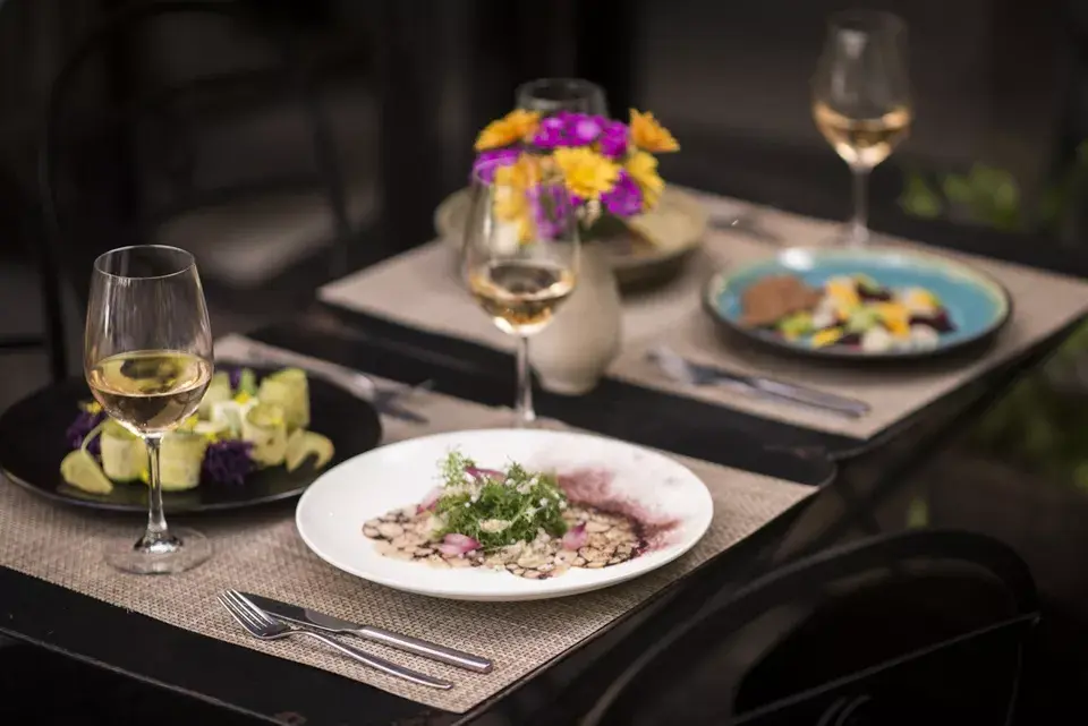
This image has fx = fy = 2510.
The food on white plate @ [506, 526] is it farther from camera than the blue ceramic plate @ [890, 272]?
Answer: no
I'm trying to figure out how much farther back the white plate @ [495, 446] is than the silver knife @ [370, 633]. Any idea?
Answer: approximately 0.25 meters
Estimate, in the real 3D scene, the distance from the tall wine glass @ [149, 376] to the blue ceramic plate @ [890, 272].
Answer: approximately 0.87 meters
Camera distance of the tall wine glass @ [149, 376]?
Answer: approximately 1.61 meters
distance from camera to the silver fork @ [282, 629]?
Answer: approximately 1.57 meters
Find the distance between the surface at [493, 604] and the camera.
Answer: approximately 1.62 meters
